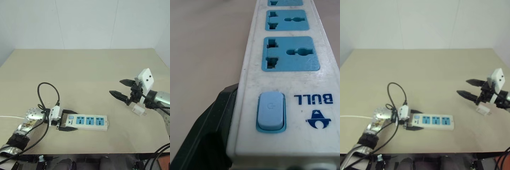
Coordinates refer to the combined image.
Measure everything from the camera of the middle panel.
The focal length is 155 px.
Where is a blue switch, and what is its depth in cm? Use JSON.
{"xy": [271, 111], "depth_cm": 6.5}
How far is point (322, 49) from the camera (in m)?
0.09
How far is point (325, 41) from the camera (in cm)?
9.9
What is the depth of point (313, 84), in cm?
7.5
